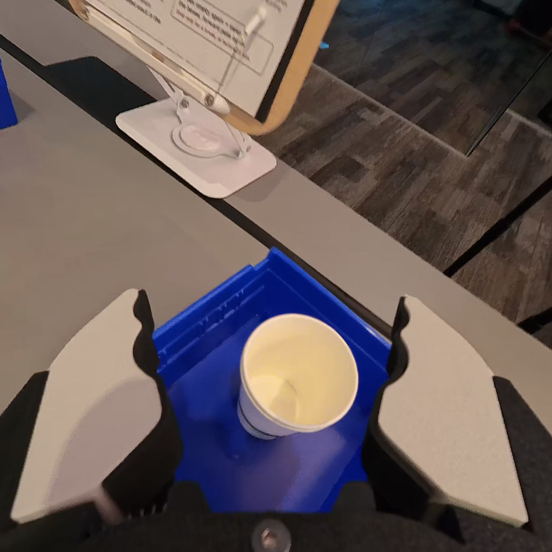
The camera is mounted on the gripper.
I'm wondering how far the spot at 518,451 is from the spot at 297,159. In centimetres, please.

198.2 centimetres.

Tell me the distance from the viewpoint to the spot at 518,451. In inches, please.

2.5 inches.

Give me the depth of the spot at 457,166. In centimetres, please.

235.7 centimetres.

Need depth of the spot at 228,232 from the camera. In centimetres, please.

46.2 centimetres.

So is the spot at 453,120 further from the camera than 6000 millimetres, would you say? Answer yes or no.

No.

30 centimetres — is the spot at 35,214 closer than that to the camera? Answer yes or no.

No.

